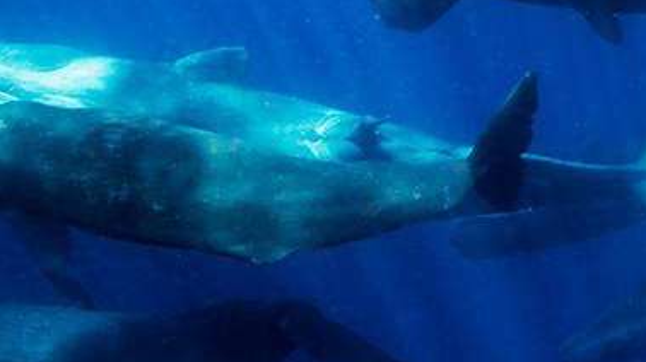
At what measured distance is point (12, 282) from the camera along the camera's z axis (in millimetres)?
17223

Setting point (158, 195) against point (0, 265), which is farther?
point (0, 265)

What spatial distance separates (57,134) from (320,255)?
37.9 ft

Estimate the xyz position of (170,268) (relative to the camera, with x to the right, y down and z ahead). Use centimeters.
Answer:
(-285, 164, 1688)

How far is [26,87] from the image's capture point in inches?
504

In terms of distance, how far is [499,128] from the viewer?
7192mm

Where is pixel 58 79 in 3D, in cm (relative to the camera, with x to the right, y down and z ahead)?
(-383, -149, 1297)

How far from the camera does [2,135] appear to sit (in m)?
8.13

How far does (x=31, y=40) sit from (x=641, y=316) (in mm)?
22967

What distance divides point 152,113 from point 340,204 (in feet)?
18.1

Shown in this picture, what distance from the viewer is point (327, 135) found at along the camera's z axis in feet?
40.2

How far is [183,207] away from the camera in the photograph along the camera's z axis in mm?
7306

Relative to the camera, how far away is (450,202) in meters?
7.95

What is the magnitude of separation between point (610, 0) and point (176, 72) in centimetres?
642

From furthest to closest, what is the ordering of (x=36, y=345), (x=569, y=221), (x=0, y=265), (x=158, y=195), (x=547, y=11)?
(x=547, y=11) → (x=0, y=265) → (x=569, y=221) → (x=36, y=345) → (x=158, y=195)

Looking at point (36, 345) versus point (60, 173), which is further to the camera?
point (36, 345)

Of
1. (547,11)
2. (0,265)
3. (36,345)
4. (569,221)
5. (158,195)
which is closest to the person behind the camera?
(158,195)

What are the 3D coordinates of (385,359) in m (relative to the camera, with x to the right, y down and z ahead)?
(0.71, 1.98, 9.87)

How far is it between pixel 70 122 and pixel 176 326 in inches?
149

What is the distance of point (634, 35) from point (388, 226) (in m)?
33.4

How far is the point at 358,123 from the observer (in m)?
12.1

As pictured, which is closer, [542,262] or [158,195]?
[158,195]

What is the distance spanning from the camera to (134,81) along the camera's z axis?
1295 centimetres
